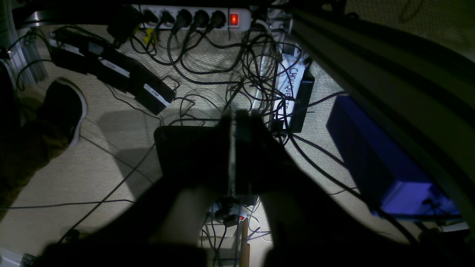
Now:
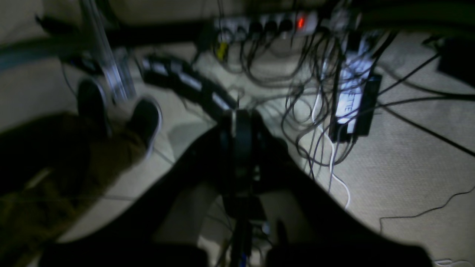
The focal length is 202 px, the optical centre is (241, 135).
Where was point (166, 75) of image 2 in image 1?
[84, 58]
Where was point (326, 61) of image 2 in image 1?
[264, 60]
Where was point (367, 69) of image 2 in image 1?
[302, 71]
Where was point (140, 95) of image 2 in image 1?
[53, 77]
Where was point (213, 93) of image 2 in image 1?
[144, 82]
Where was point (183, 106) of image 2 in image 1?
[111, 93]
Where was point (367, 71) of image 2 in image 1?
[301, 73]
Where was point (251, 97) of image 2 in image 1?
[188, 88]
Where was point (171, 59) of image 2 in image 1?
[89, 40]
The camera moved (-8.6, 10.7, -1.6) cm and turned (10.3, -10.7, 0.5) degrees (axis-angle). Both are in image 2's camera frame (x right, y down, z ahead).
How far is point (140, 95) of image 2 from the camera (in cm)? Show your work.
In image 1: (53, 77)
Lens distortion: small
Without the rotation = (53, 77) rotated by (-10.3, 10.7, -0.5) degrees = (118, 121)
Shift in y = 121 - 95 = 26 px
Pixels from centre = 121 - 135 = -14 px
Depth = (focal length × move down - pixels from centre × move ahead) / shift = (202 × 10.7 - (-14) × (-1.6)) / 26 = (2161.4 - 22.4) / 26 = 2139 / 26 = 82.3 cm
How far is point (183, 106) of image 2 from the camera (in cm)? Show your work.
In image 1: (111, 93)
Lens distortion: small
Without the rotation = (111, 93) rotated by (-10.3, 10.7, -0.5) degrees = (161, 133)
Shift in y = 133 - 106 = 27 px
Pixels from centre = 133 - 135 = -2 px
Depth = (focal length × move down - pixels from centre × move ahead) / shift = (202 × 10.7 - (-2) × (-1.6)) / 27 = (2161.4 - 3.2) / 27 = 2158.2 / 27 = 79.9 cm
